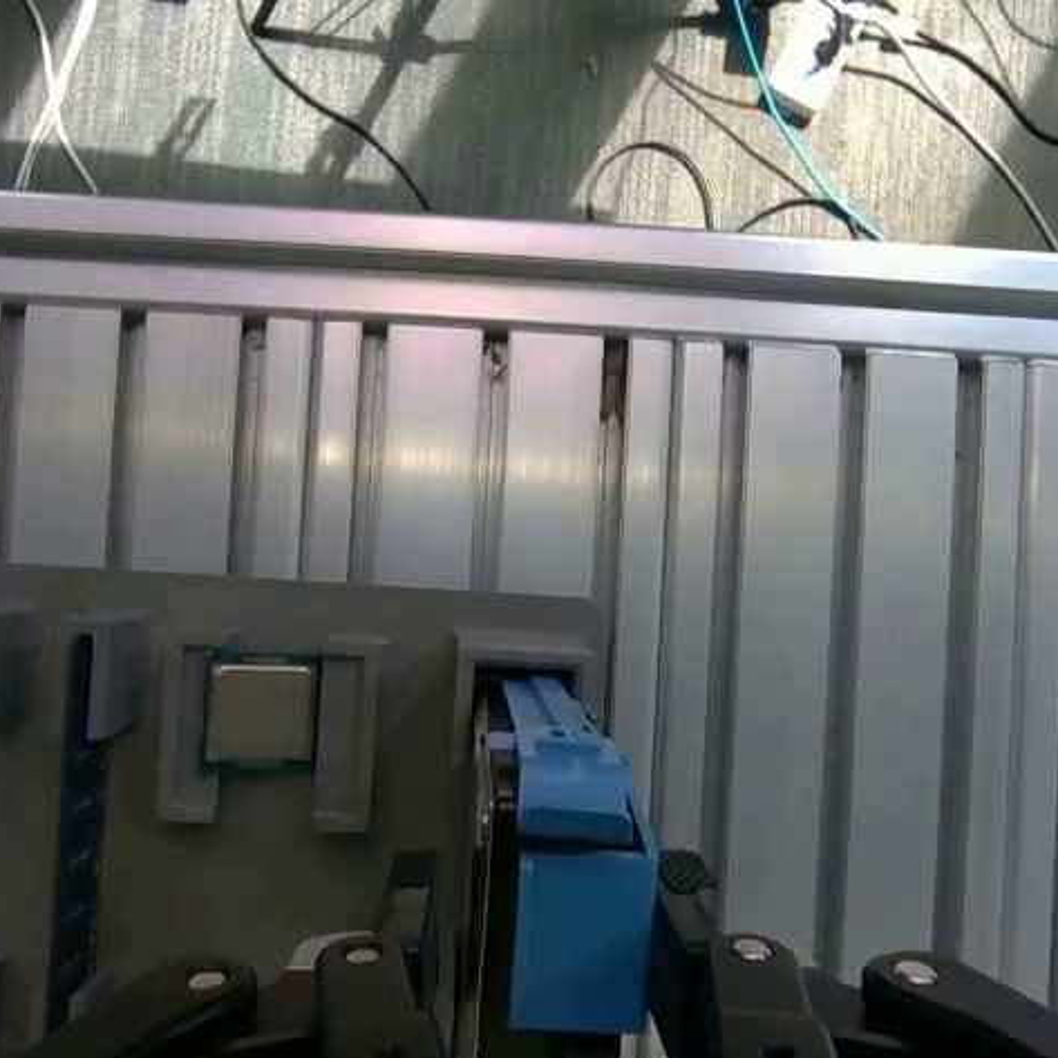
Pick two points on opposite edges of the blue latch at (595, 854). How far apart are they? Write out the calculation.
Physical size ≈ 2.0 cm
Edge pixels: (521, 856), (657, 854)
Apparent size = √((657 − 521)² + (856 − 854)²) = 136 px
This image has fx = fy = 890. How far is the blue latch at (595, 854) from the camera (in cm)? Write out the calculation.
Distance = focal length × physical size ÷ apparent size = 890 × 2.0 ÷ 136 = 13.1 cm
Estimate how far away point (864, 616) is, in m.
0.295
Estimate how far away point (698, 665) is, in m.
0.293
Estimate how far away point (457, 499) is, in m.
0.293
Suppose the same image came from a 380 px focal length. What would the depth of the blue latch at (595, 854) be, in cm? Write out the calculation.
Distance = focal length × physical size ÷ apparent size = 380 × 2.0 ÷ 136 = 5.6 cm
